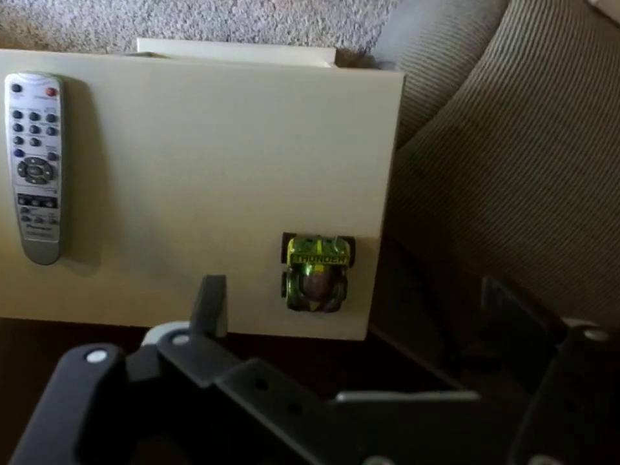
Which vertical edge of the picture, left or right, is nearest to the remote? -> left
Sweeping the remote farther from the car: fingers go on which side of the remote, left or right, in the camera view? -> right
